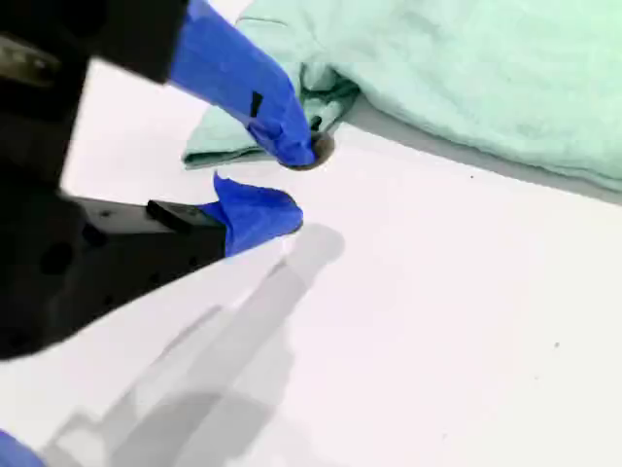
which one is more distant the spot at pixel x=449, y=271 or the tshirt at x=486, y=79
Reply in plain English. Probably the tshirt at x=486, y=79.
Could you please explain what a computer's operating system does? An operating system manages a computer's hardware and lets other programs run on it.
I need the actual distance from the tshirt at x=486, y=79 to the spot at pixel x=190, y=171, not the on-screen one. (Unit: centimeters) Reply in plain English. It's about 13.1 cm.
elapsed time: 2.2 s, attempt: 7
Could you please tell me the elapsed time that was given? 2.2 s
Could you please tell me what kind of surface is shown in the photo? A plain white surface
the depth at the spot at pixel x=549, y=334, in centimeters? Reply in plain English. Its depth is about 10.1 cm.
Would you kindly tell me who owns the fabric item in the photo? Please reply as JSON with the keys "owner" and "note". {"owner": null, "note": "The photo doesn't show who owns the fabric, so I can't tell."}
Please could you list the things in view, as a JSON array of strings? ["black gripper with blue-covered fingertips", "pale green cloth", "white surface"]
